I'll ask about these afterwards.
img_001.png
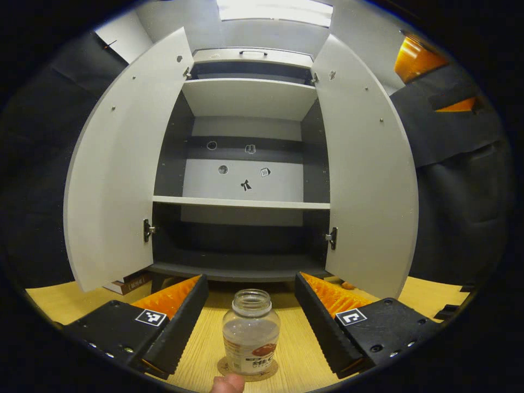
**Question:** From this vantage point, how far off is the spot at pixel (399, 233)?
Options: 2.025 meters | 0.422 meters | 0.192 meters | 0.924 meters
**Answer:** 0.192 meters

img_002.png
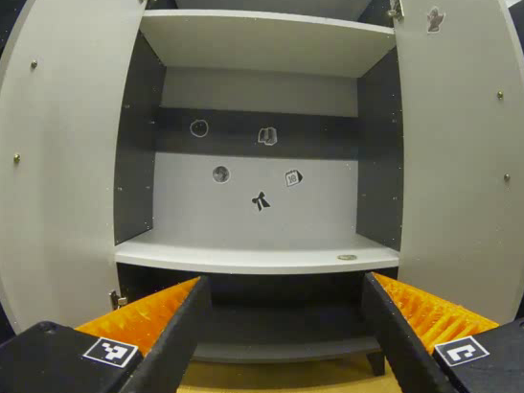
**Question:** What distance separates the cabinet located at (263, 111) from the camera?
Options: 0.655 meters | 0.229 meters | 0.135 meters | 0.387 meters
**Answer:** 0.655 meters

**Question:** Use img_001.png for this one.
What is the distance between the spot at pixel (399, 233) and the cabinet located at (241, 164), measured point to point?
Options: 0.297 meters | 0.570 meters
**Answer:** 0.570 meters

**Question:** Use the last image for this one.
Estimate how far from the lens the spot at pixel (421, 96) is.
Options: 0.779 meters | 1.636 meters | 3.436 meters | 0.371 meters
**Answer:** 0.371 meters

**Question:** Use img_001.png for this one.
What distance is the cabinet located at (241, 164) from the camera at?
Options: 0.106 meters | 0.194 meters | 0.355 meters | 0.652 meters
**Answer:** 0.652 meters

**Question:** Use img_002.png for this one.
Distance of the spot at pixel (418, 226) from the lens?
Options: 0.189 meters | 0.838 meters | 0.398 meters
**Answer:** 0.398 meters

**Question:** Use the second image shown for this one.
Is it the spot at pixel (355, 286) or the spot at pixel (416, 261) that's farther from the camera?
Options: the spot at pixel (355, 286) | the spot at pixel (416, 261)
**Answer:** the spot at pixel (355, 286)

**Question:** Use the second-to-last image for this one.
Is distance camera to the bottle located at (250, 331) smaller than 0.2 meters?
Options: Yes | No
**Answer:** Yes

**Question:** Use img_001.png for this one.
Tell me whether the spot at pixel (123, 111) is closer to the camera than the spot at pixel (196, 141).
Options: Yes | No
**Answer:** Yes

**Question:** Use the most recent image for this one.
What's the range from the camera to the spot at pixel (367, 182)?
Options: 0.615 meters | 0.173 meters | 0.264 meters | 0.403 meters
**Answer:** 0.615 meters

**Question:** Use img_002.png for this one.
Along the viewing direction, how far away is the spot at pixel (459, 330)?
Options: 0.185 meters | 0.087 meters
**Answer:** 0.087 meters

